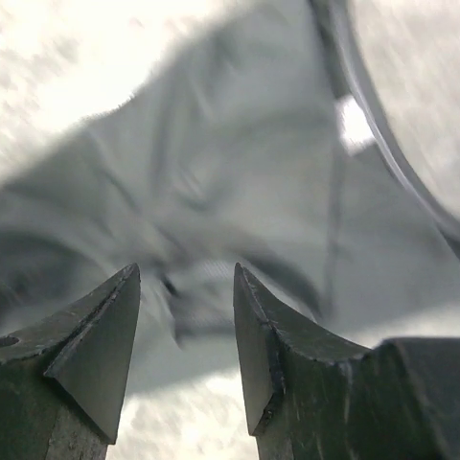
| the grey cloth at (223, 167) forward distance from tips along the gripper's pointing direction | 10.7 cm |
| sideways offset of the grey cloth from fingertips | 2.1 cm to the right |
